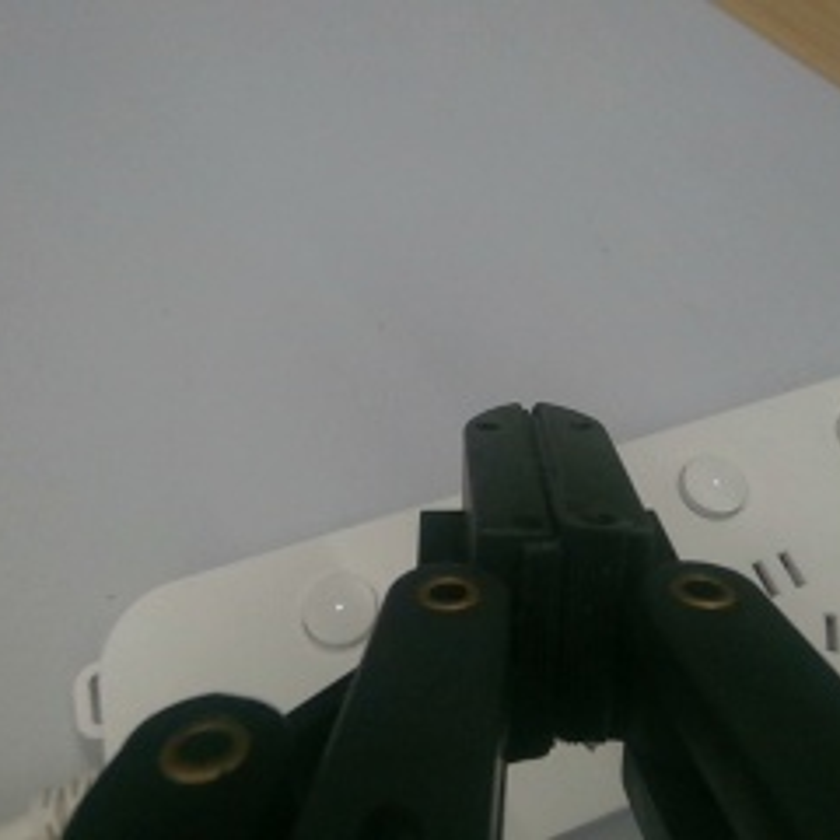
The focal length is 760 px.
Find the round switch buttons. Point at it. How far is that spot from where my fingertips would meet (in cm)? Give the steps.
Where the fingertips would meet: pixel (503, 463), depth ≈ 11.2 cm
Round switch buttons: pixel (712, 484), depth ≈ 16.5 cm
Forward = object depth − fingertip depth = 16.5 − 11.2 = 5.3 cm
Right of the fingertips ≈ 4.9 cm
Down from the fingertips ≈ 0.8 cm
Straight-line distance = √(forward² + right² + down²) = √(5.3² + 4.9² + 0.8²) = 7.3 cm
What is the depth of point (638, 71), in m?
0.296
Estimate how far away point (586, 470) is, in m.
0.084
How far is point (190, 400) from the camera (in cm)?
20.8
